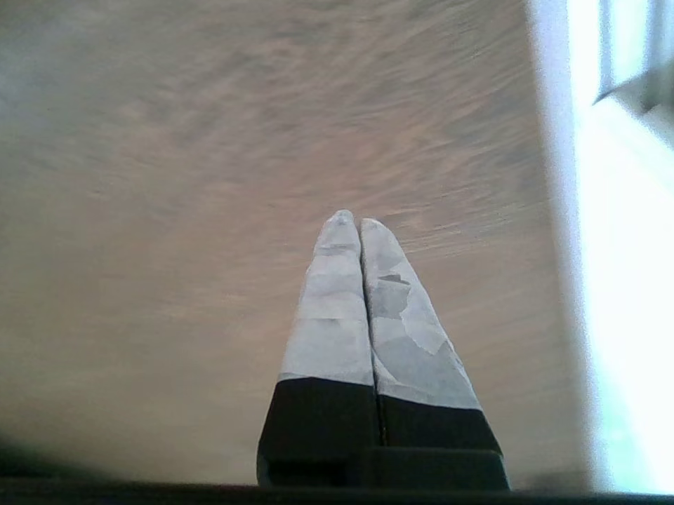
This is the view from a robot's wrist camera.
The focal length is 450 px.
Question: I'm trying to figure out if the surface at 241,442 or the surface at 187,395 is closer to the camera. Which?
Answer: The surface at 187,395

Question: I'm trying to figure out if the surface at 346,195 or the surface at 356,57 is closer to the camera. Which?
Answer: The surface at 356,57

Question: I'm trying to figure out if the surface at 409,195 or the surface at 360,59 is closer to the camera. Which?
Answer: The surface at 360,59

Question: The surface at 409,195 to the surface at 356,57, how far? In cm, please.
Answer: 19.6 cm

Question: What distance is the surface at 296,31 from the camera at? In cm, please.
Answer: 41.2 cm

